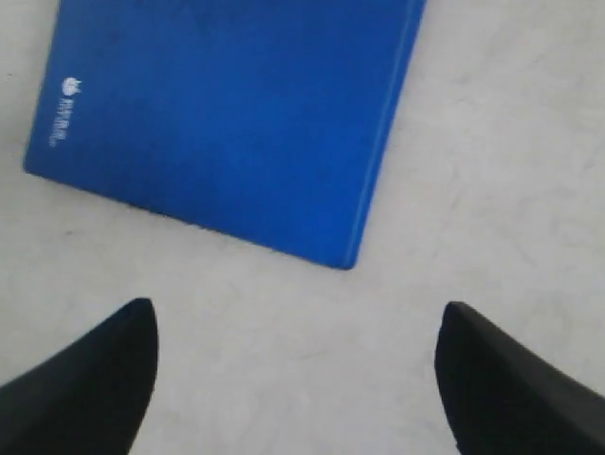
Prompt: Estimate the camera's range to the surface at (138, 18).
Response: 0.222 metres

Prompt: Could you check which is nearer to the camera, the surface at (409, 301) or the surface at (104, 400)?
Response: the surface at (104, 400)

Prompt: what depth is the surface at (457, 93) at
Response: 0.174 metres

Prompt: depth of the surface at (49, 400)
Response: 0.072 metres

